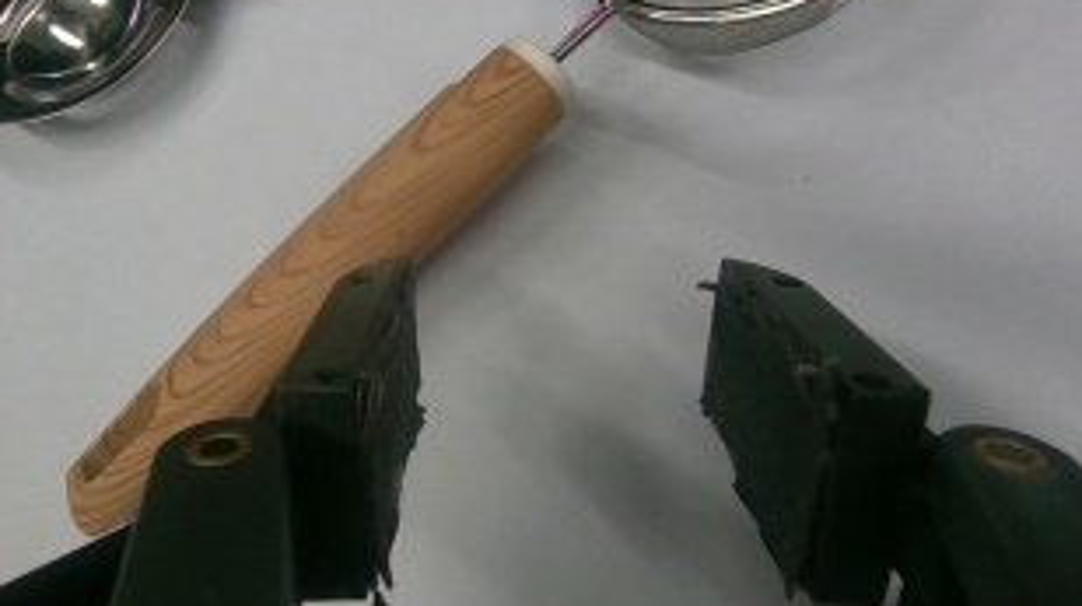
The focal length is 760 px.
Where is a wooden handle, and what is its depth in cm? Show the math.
Pixel: (467, 138)
Edges: (71, 511), (552, 61)
Size in the image = sqrt((552 - 71)^2 + (511 - 61)^2) = 659 px
True size ≈ 12.0 cm
Depth = focal length * true size / size in the image = 760 * 12.0 / 659 = 13.8 cm
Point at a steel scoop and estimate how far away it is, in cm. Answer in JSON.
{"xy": [75, 15], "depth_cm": 20.8}
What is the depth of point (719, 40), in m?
0.14
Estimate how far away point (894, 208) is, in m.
0.14
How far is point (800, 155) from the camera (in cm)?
14.9
